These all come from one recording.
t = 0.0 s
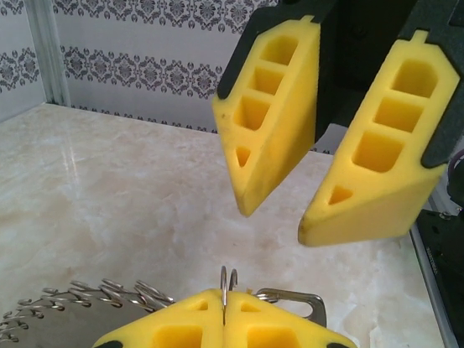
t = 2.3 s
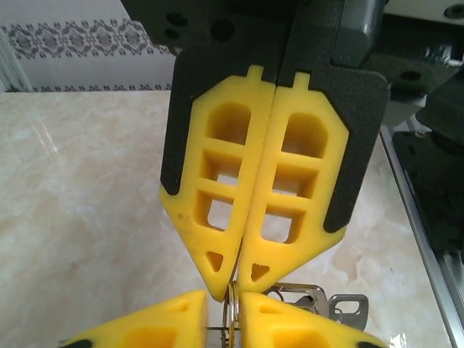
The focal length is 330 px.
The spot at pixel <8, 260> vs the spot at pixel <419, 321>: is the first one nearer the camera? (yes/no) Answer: no
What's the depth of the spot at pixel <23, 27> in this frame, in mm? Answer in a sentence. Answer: The distance from the camera to the spot at pixel <23, 27> is 657 millimeters.
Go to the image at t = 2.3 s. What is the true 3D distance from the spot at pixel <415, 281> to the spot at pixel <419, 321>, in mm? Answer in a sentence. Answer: The spot at pixel <415, 281> and the spot at pixel <419, 321> are 40 millimeters apart.
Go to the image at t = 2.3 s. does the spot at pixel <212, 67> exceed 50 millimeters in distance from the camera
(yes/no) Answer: yes
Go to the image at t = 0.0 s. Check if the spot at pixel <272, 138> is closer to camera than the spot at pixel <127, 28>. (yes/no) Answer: yes
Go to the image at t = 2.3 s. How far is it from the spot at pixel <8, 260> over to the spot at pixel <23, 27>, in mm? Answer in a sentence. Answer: Measured in 3D, the distance from the spot at pixel <8, 260> to the spot at pixel <23, 27> is 521 millimeters.
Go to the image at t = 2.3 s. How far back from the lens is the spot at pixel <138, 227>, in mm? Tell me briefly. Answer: The depth of the spot at pixel <138, 227> is 381 millimeters.
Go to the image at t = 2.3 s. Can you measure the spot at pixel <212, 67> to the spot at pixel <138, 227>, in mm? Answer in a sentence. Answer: The spot at pixel <212, 67> and the spot at pixel <138, 227> are 324 millimeters apart.
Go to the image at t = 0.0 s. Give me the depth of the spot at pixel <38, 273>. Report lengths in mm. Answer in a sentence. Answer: The distance from the camera to the spot at pixel <38, 273> is 319 millimeters.
